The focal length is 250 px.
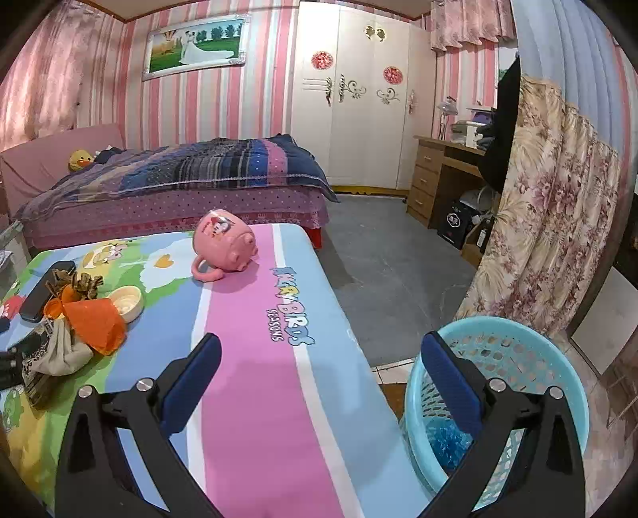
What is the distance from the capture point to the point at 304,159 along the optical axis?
1.065 meters

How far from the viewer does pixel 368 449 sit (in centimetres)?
14.5

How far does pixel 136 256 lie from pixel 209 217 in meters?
0.172

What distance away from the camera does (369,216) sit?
1.975 metres

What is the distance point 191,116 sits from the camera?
7.391 feet

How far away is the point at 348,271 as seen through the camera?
1.258 meters

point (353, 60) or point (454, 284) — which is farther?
point (353, 60)

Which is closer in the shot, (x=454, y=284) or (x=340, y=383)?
(x=340, y=383)

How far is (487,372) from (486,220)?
1.461 meters

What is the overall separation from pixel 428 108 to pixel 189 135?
279.0 cm

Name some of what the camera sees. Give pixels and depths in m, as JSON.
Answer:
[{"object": "mug", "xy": [223, 247], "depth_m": 0.298}, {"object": "table", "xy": [259, 399], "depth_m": 0.180}]

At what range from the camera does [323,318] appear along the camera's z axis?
271 millimetres

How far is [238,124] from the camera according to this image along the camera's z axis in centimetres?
244.8

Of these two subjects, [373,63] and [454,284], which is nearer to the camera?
[454,284]

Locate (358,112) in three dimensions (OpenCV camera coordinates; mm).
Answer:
(387, -1486, 2108)

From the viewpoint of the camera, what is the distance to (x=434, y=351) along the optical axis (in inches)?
3.77

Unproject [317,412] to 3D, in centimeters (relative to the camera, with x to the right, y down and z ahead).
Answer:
(-0.2, 12.3, 17.4)

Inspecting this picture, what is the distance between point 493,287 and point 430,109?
8.216 ft
